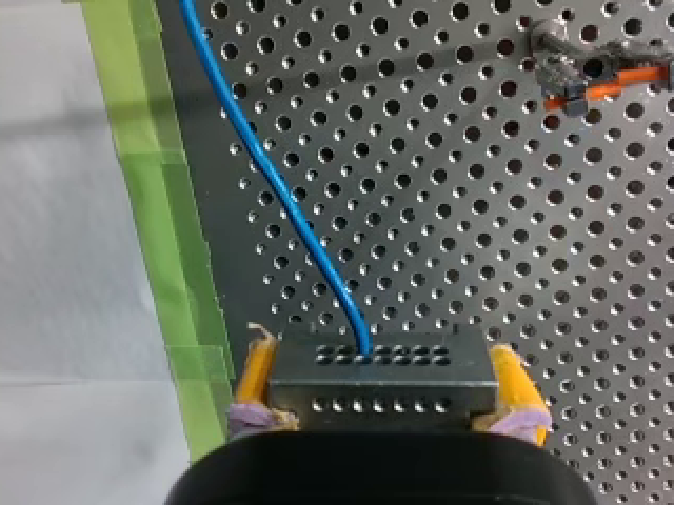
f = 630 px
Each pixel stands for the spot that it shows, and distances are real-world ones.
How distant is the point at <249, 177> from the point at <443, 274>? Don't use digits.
Twelve centimetres.
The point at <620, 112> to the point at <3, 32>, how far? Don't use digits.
Thirty-three centimetres.
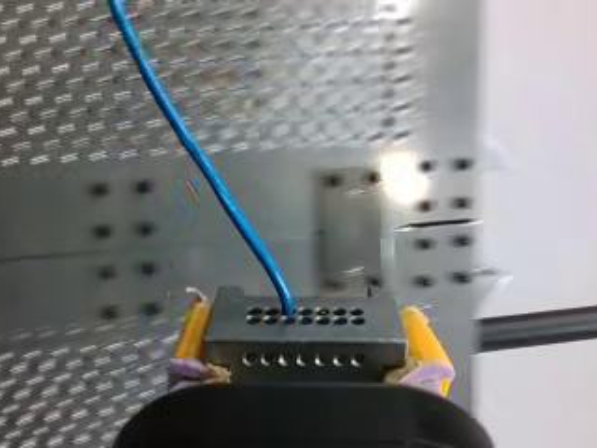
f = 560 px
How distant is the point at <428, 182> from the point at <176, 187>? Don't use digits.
Nineteen centimetres.
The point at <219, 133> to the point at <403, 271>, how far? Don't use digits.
Eighteen centimetres.
